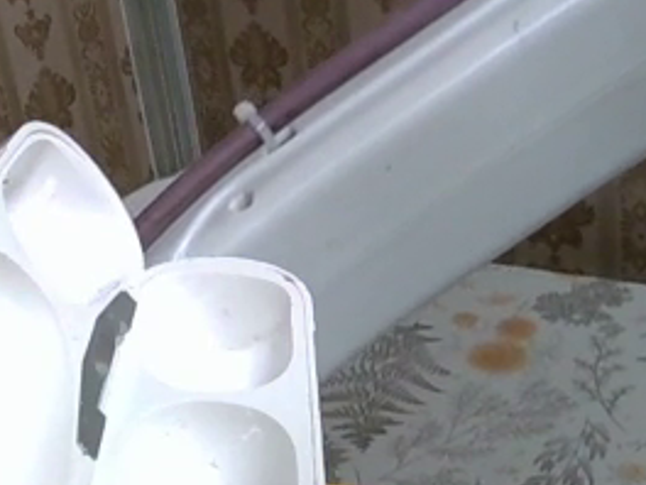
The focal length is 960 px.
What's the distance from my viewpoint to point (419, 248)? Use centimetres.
23.3
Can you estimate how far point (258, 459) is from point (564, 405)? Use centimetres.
61.0
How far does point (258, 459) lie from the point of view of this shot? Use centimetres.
8.0
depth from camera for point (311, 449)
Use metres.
0.080
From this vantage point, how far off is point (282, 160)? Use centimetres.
22.6
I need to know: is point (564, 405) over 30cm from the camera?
Yes
